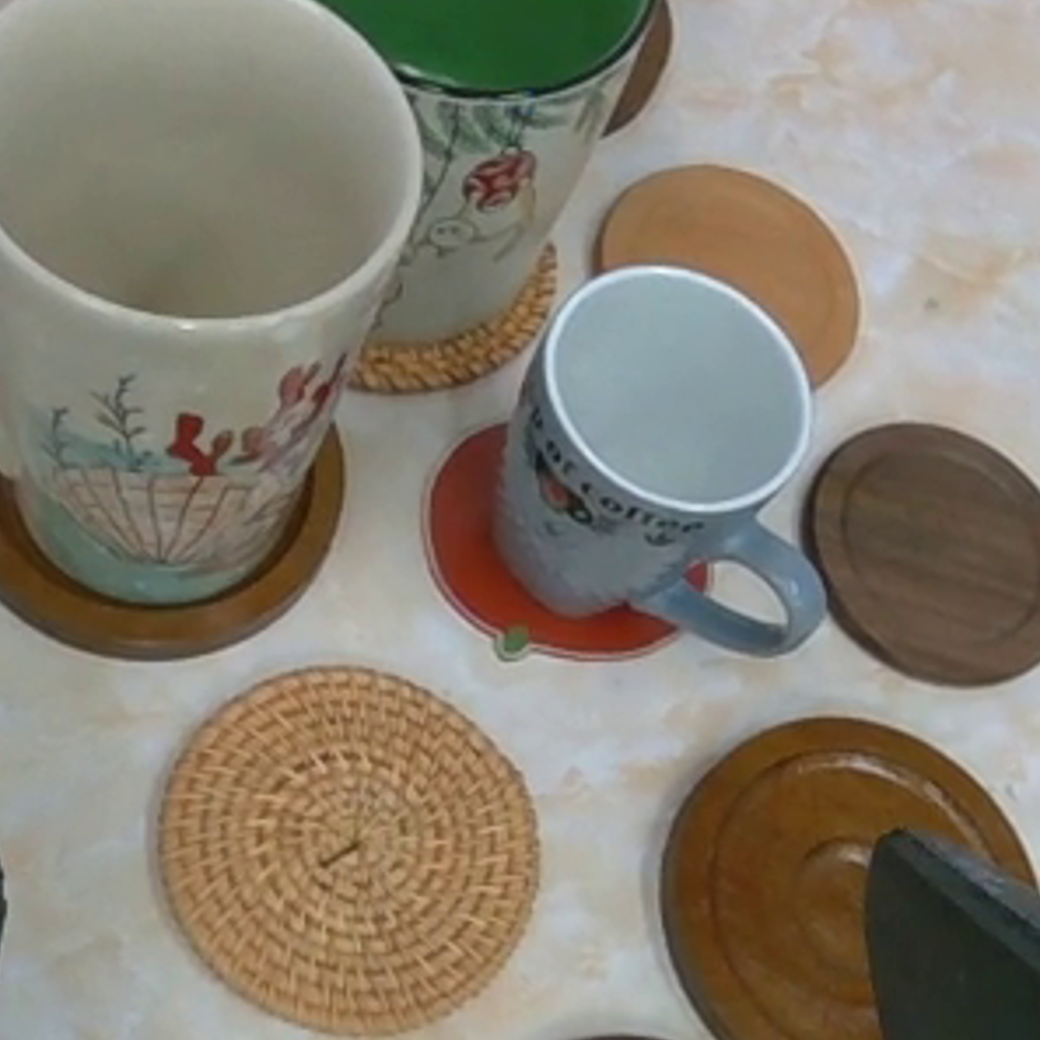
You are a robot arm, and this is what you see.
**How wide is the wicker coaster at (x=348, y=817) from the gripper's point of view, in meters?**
roughly 0.098 meters

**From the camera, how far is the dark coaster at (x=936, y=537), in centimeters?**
roughly 47.1 centimeters

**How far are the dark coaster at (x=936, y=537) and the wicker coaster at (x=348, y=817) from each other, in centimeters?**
roughly 21.0 centimeters

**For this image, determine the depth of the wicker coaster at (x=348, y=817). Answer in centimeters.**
roughly 39.8 centimeters

